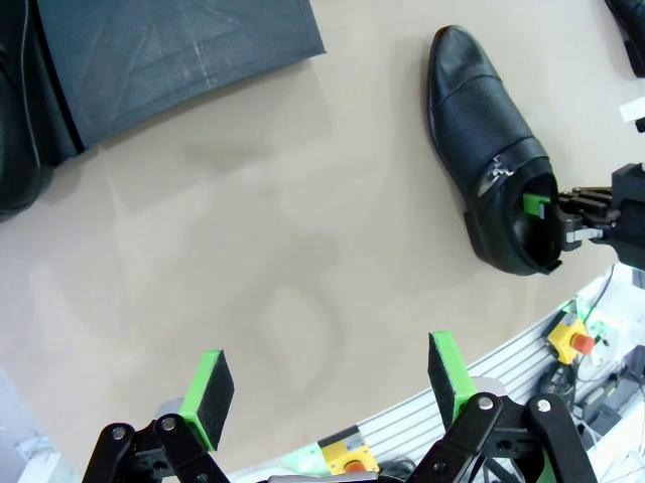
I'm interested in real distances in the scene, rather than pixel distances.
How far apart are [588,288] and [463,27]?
62.2 cm

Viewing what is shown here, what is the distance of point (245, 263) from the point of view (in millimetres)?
348

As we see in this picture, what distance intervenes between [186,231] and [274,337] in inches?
5.46

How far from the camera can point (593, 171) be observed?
1.438ft

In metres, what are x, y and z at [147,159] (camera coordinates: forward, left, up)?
(0.310, 0.166, 0.083)

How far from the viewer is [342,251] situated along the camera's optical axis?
1.208ft

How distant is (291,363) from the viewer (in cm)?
37.6

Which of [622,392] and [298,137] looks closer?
[298,137]

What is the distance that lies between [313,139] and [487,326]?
312 millimetres

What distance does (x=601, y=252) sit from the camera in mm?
468

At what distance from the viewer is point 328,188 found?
1.163 feet

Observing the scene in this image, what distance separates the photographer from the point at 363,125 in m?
0.35

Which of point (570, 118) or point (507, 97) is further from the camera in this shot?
point (570, 118)

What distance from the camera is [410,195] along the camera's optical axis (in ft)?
1.23

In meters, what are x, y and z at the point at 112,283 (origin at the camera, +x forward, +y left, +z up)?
(0.320, 0.210, -0.036)

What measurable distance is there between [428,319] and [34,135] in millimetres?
428

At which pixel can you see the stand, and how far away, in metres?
[171, 50], 0.236 metres

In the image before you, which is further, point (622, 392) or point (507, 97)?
point (622, 392)
